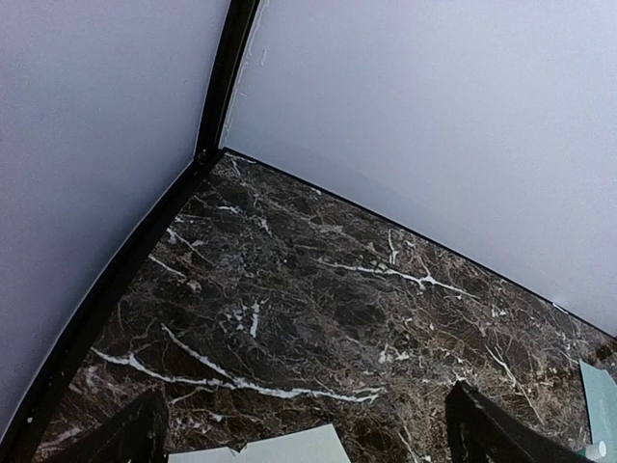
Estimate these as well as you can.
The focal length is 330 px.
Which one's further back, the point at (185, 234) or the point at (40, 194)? The point at (185, 234)
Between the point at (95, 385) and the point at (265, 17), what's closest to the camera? The point at (95, 385)
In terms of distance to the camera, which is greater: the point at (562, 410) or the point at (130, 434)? The point at (562, 410)
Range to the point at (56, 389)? Around 8.1 inches
